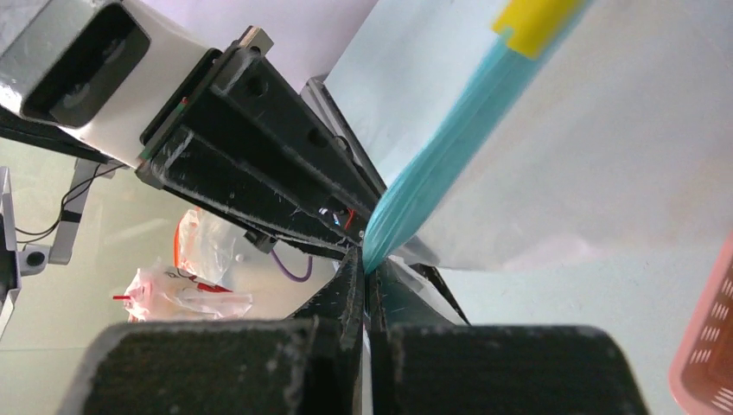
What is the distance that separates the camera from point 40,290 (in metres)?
1.345

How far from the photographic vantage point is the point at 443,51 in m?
0.508

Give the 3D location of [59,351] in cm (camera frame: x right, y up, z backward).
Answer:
(-112.6, -51.6, -133.5)

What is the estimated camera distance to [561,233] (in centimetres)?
34.5

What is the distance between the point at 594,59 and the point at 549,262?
0.203 metres

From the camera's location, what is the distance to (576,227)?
0.337 meters

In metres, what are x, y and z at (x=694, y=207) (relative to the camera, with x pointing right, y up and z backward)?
(0.247, 0.001, -0.279)

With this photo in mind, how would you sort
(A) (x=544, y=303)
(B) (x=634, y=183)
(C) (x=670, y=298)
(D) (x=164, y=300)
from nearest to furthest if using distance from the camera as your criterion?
(C) (x=670, y=298)
(B) (x=634, y=183)
(A) (x=544, y=303)
(D) (x=164, y=300)

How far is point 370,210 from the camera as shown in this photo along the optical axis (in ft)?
0.558

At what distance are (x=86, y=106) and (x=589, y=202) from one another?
0.364 metres

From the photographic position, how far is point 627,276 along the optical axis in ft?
0.987

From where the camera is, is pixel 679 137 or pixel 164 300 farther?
pixel 164 300

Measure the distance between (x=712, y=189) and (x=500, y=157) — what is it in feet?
0.587

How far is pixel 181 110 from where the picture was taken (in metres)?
0.146

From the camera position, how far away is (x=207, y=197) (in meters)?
0.152

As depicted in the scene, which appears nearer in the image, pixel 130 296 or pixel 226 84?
pixel 226 84

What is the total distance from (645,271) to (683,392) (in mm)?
116

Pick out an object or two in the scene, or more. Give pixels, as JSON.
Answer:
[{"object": "zipper", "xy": [450, 130]}]
